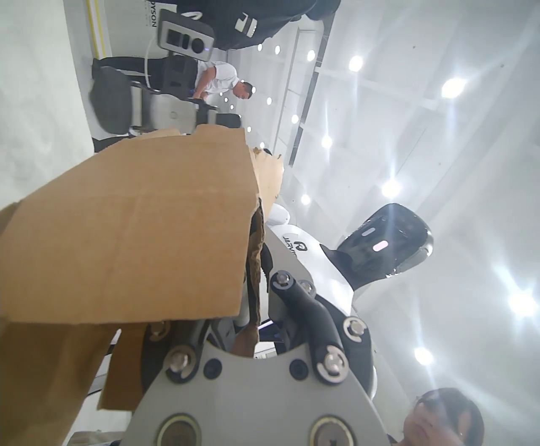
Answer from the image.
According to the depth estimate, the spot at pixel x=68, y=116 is 0.460 metres from the camera.
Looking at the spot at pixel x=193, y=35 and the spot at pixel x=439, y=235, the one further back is the spot at pixel x=439, y=235.
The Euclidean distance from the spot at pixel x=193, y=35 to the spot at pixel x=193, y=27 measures 0.008 metres.
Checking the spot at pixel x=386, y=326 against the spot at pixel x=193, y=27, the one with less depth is the spot at pixel x=193, y=27.
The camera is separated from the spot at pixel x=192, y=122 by 0.252 metres.
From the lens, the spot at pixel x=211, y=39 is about 0.238 metres away.
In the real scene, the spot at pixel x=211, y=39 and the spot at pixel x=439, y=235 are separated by 4.252 metres, point to point.
